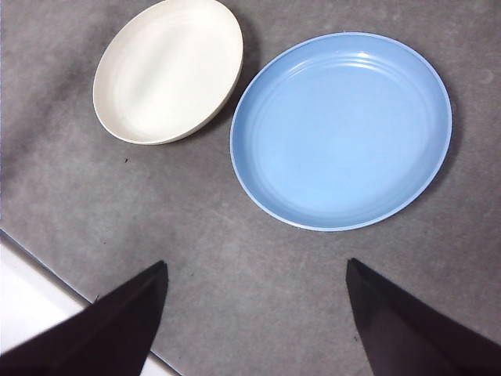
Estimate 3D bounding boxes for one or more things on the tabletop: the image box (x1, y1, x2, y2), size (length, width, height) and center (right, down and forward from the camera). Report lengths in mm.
1. blue oval plate: [230, 33, 452, 231]; [192, 190, 26]; [78, -55, 336] mm

